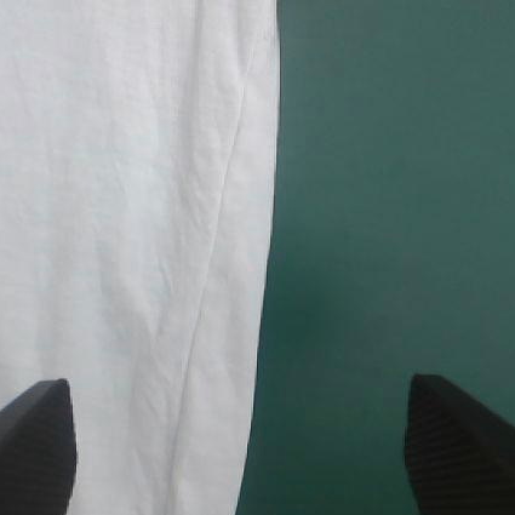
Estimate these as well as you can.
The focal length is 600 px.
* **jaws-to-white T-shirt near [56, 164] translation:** 2.7 inches to the left, then 1.0 inches up, then 5.3 inches forward.
